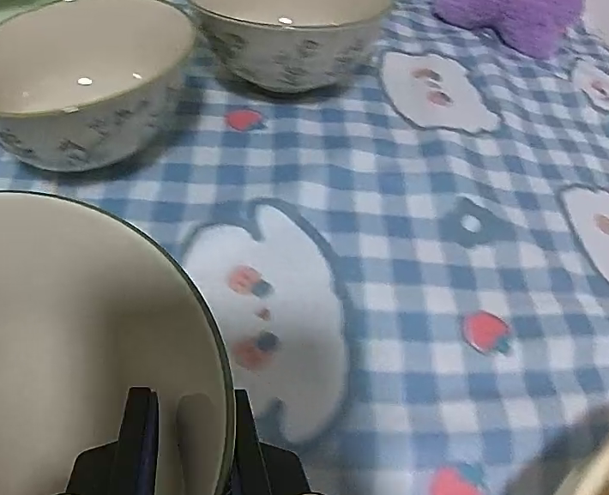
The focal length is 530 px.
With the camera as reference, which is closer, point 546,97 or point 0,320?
point 0,320

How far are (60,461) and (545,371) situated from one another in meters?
0.199

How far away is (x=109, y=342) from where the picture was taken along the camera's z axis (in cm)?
13.5

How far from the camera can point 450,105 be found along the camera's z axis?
1.123ft

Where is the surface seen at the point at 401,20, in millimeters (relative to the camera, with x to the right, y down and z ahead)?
(91, -193, 421)

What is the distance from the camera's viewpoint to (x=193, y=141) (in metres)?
0.291

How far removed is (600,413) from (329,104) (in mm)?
235

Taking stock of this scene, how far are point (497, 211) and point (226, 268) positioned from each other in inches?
6.01

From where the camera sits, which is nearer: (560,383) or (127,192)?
(560,383)

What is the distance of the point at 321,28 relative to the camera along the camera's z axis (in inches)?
9.99

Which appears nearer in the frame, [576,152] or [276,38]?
[276,38]

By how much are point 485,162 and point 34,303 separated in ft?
0.862

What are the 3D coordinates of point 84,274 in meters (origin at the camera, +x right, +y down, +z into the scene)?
(-0.059, 0.007, 0.134)

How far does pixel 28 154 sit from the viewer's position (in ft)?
0.722

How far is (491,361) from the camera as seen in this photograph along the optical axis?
0.718 ft

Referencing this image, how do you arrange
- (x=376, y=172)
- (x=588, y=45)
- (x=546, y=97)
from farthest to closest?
(x=588, y=45)
(x=546, y=97)
(x=376, y=172)

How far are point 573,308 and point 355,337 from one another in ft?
0.389

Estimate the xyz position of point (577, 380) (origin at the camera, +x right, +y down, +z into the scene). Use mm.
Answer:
(128, 57, 215)

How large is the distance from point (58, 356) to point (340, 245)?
0.479 feet

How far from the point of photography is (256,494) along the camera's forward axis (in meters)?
0.080

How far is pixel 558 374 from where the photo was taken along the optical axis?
21.6cm

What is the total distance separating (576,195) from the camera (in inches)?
11.86

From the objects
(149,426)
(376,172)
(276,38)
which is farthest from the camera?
(376,172)
